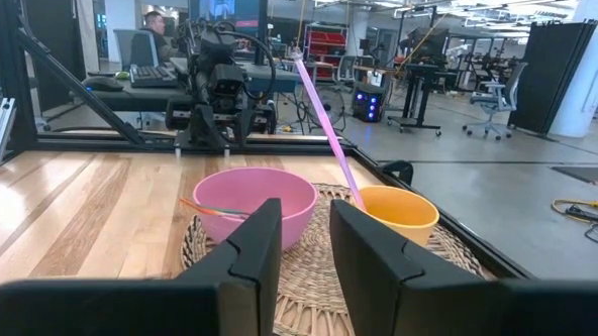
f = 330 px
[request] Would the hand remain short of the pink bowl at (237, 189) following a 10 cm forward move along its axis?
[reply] Yes.
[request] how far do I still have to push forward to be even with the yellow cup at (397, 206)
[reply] Roughly 21.1 cm.
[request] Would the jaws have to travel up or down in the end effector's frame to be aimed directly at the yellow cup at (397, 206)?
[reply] Down.
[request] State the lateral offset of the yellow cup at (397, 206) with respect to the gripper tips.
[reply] 11.8 cm to the right.
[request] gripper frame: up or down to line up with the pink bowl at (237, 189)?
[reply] Down.
